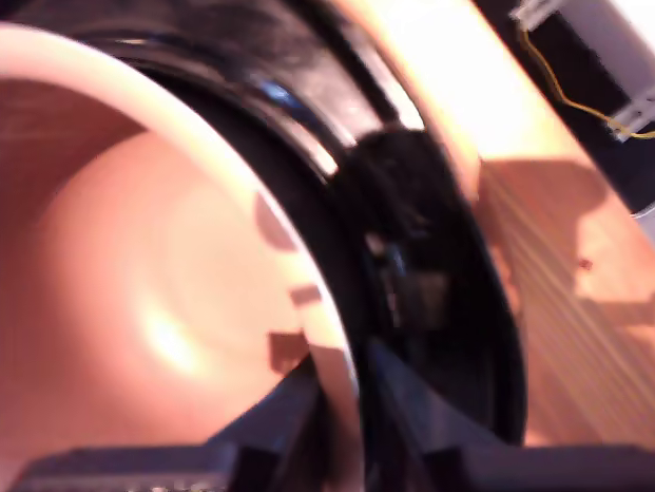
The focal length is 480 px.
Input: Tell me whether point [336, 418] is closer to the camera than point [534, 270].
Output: Yes.
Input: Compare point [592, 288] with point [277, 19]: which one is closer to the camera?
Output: Point [277, 19].
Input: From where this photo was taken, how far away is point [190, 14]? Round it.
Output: 5 inches.
